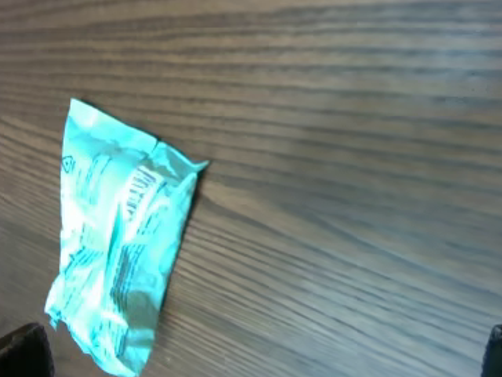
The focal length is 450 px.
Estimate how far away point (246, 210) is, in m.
0.20
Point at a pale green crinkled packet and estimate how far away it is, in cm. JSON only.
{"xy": [128, 176], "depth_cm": 21.1}
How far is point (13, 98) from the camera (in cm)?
25.7
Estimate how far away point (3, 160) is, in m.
0.28
